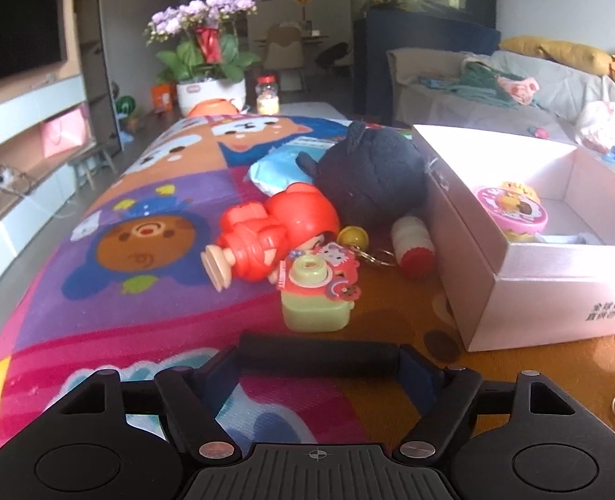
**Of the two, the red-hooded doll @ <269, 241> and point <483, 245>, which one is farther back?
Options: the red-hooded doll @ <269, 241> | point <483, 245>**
the red-hooded doll @ <269, 241>

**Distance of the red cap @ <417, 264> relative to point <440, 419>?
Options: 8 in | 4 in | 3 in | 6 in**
6 in

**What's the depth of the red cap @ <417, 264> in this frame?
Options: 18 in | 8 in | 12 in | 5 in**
8 in

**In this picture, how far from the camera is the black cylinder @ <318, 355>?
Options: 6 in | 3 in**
6 in

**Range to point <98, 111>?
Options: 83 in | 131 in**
83 in

